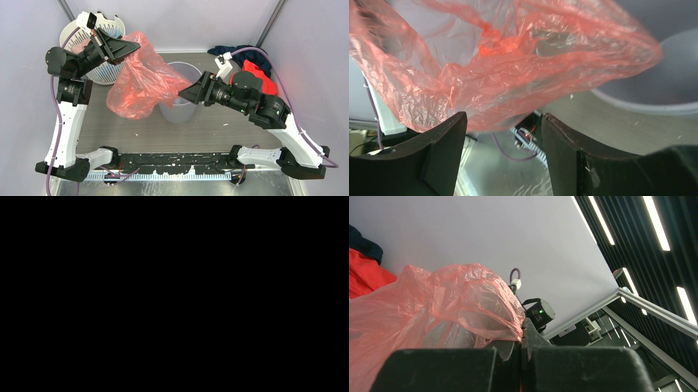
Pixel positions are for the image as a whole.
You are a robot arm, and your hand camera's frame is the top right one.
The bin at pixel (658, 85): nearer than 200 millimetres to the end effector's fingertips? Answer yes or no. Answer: no
